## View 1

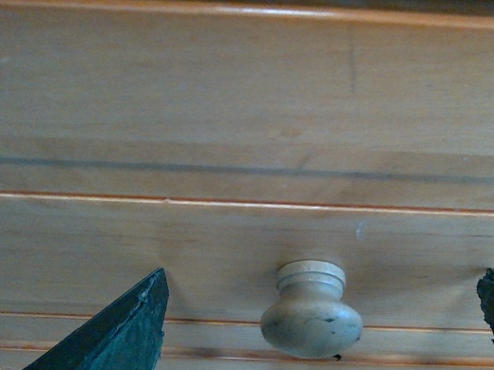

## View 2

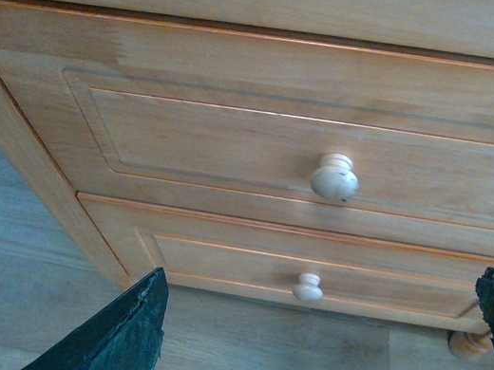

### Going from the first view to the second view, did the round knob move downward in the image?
No

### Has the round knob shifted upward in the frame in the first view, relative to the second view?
No

